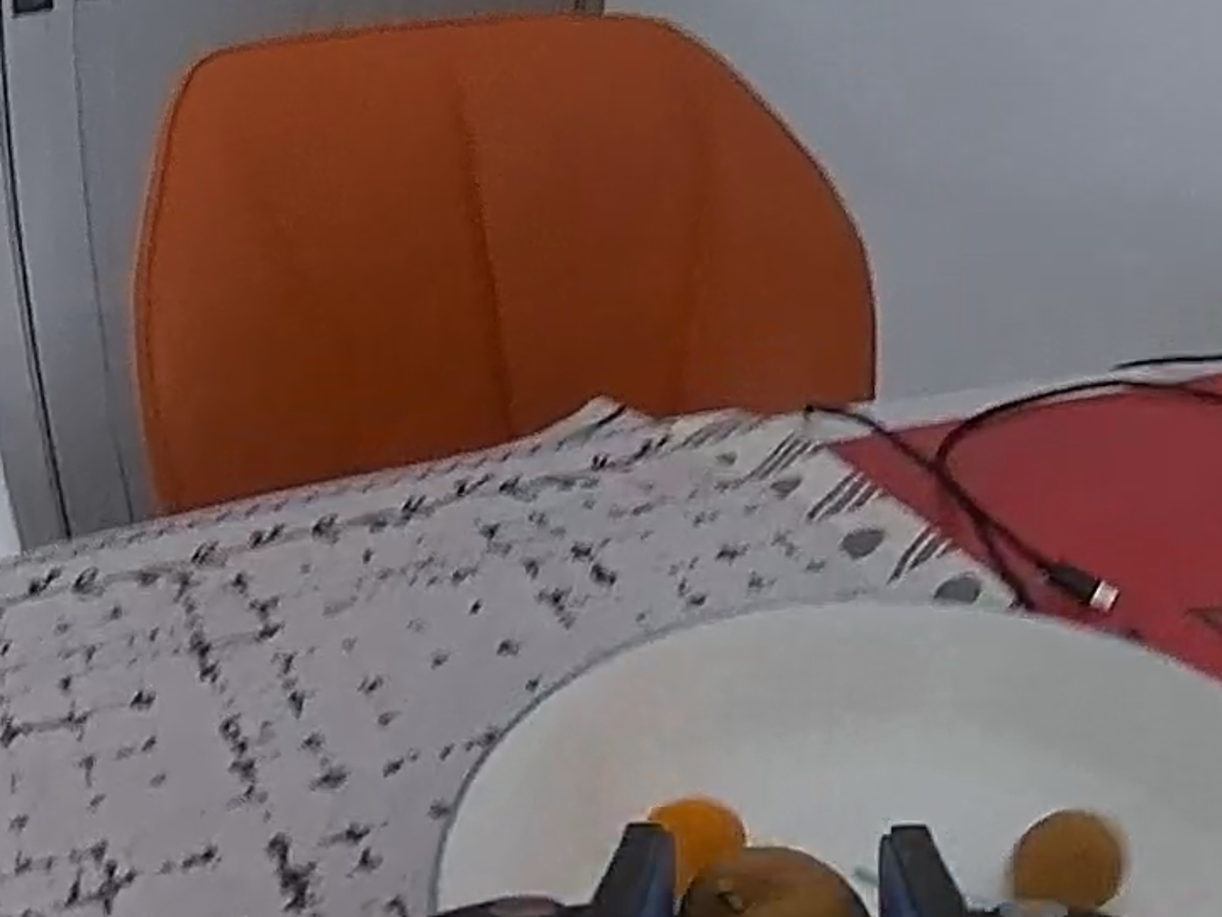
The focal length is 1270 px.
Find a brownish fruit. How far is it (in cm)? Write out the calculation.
Pixel: (1073, 858)
Opposite edges: (1012, 859), (1124, 859)
Span in pixels = 1124 − 1012 = 112 px
Real span ≈ 2.5 cm
Distance from the camera = focal length × real span ÷ span in pixels = 1270 × 2.5 ÷ 112 = 28.3 cm
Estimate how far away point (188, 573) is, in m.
0.393
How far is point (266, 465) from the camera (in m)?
0.597
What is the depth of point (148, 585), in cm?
38.6
